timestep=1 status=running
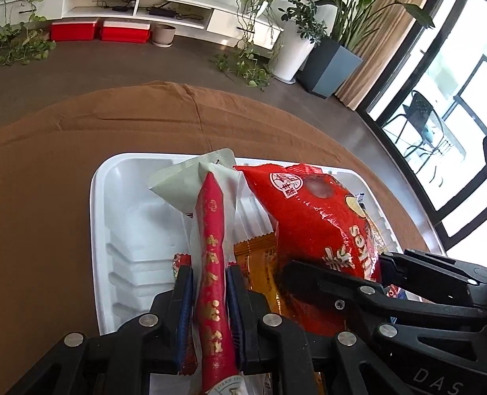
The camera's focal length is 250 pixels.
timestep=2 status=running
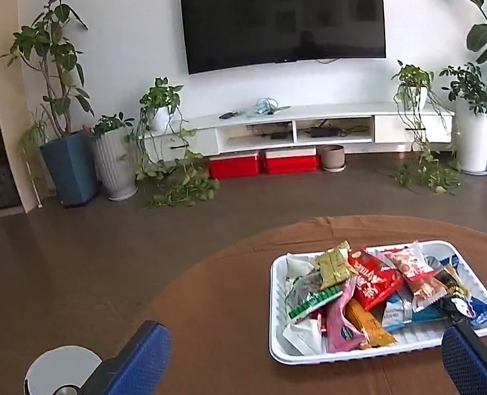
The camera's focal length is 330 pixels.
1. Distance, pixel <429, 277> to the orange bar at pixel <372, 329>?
approx. 3.6in
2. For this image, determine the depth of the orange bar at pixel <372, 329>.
approx. 12.3in
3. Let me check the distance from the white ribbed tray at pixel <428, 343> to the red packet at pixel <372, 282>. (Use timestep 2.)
approx. 3.9in
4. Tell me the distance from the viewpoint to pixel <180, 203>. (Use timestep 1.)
approx. 4.9in
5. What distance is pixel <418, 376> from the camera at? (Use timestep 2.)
approx. 10.4in
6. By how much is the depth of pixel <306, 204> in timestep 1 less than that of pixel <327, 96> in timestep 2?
76.2in
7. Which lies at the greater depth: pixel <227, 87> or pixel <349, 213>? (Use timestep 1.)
pixel <227, 87>
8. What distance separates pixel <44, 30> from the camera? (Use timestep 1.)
approx. 35.0in
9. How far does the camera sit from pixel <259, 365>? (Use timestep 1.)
approx. 2.5in
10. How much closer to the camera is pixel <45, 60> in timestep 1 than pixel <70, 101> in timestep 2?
46.2in
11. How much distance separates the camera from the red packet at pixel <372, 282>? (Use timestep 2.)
approx. 13.7in
